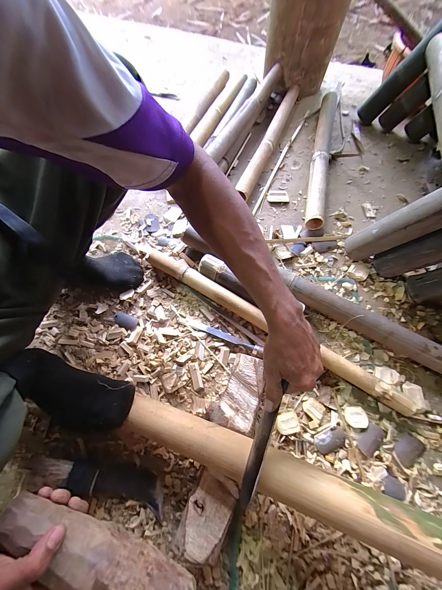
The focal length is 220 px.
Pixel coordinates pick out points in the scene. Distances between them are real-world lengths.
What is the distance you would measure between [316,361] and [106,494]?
1.495 ft

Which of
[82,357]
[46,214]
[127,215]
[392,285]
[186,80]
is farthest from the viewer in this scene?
[186,80]

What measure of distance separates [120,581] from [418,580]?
0.471m

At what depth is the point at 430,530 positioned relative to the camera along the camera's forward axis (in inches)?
11.22

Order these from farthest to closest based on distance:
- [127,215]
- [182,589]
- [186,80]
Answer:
[186,80] → [127,215] → [182,589]

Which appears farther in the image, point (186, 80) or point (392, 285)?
point (186, 80)

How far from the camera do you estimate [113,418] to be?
368mm

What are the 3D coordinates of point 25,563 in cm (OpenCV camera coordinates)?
(-20.2, 27.7, 22.6)

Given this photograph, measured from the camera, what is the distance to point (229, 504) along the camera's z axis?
0.367 metres

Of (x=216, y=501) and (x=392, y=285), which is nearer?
(x=216, y=501)

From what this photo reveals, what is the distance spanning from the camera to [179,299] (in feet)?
1.830

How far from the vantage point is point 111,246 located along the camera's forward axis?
2.008ft

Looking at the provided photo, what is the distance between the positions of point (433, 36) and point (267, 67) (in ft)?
1.655

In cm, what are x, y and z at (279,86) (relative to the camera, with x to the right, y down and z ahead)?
(23.6, -83.8, 88.0)

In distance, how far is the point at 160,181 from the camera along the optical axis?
0.821ft

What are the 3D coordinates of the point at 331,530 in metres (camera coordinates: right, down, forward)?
(0.192, 0.408, 0.380)

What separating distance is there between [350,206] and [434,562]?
2.419 ft

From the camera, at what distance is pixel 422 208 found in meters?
0.435

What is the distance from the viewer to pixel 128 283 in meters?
0.555

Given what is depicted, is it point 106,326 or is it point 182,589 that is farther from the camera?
point 106,326

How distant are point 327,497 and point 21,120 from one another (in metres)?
0.530

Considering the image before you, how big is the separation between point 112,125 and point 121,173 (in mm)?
53

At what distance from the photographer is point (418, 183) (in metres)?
0.697
